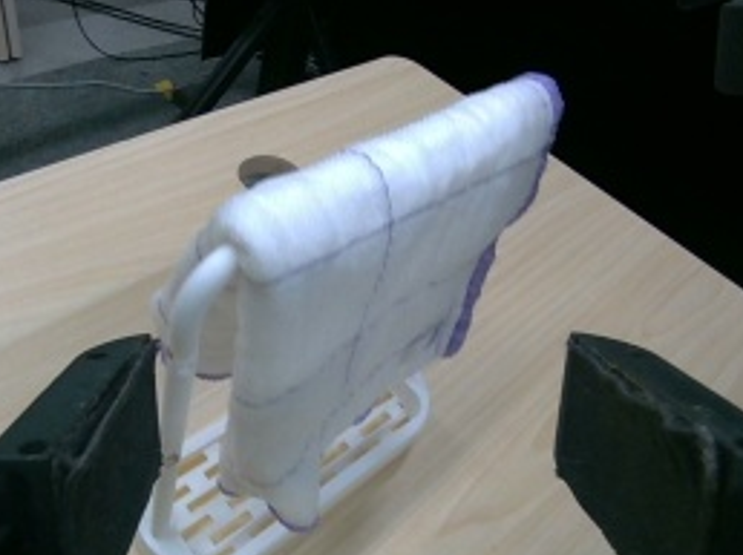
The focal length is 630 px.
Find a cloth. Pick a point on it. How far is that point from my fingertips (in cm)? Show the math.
Where the fingertips would meet: pixel (364, 369), depth ≈ 11.4 cm
Cloth: pixel (364, 234), depth ≈ 15.3 cm
Forward = object depth - fingertip depth = 15.3 - 11.4 = 3.9 cm
Right of the fingertips ≈ 0.3 cm
Down from the fingertips ≈ -3.0 cm
Distance = √(forward² + right² + down²) = √(3.9² + 0.3² + (-3.0)²) = 4.9 cm
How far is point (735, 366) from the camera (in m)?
0.436
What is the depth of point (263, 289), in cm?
13.9
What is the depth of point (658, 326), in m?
0.444
